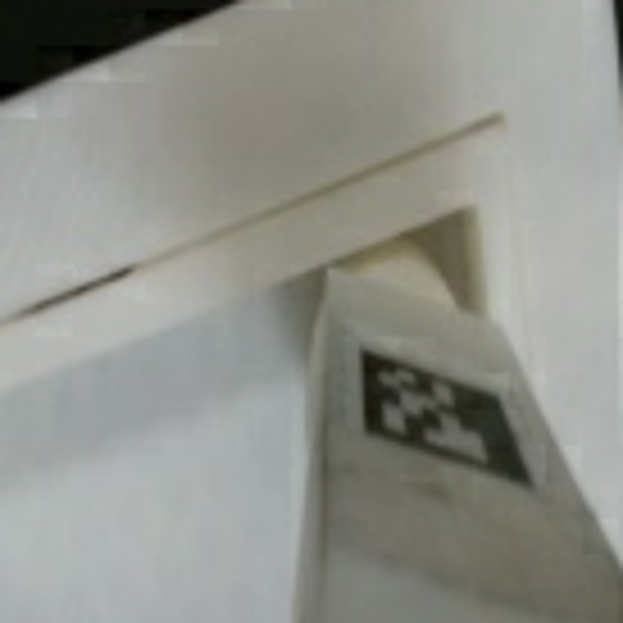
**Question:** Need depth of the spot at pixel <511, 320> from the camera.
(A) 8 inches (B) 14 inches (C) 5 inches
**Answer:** C

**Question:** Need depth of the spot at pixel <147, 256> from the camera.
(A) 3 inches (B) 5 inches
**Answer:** B

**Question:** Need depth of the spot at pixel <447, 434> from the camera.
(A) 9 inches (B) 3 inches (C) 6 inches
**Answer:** B

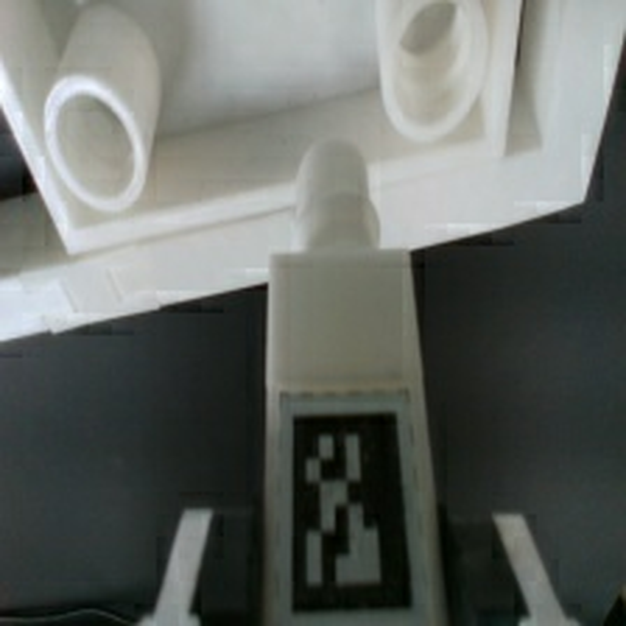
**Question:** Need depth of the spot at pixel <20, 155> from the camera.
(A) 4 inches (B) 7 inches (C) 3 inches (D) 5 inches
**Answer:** B

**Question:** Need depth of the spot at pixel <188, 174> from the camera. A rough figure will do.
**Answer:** 7 inches.

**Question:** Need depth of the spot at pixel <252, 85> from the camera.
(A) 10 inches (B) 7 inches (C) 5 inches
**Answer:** B

